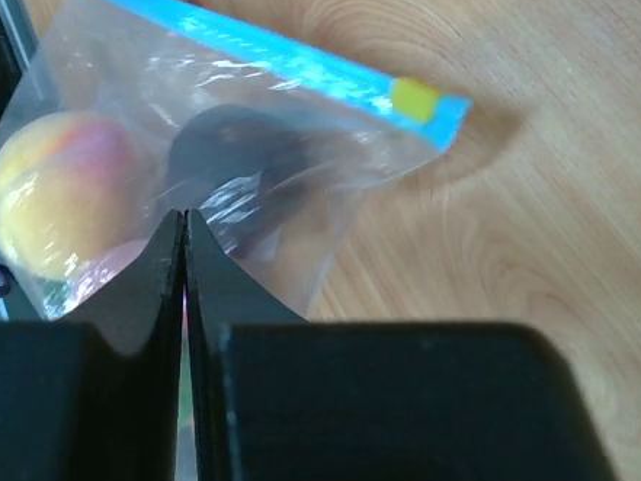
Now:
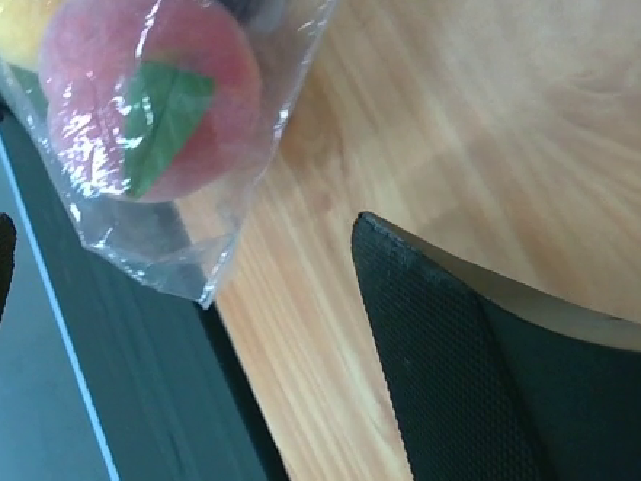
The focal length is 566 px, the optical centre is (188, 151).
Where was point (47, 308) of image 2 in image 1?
hidden
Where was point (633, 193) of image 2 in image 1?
hidden
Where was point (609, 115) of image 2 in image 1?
hidden
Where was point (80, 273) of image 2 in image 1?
hidden
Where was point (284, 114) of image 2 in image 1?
hidden
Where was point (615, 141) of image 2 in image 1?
hidden
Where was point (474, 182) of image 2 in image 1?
hidden
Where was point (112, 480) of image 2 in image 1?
out of view
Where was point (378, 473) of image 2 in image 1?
out of view
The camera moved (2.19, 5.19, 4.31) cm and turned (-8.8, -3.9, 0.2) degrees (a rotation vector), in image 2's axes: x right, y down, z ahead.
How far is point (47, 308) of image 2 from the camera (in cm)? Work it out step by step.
In image 1: hidden, so can't triangulate
Depth ≈ 35.4 cm
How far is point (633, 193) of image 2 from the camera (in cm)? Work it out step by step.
In image 1: hidden, so can't triangulate
Depth ≈ 12.4 cm
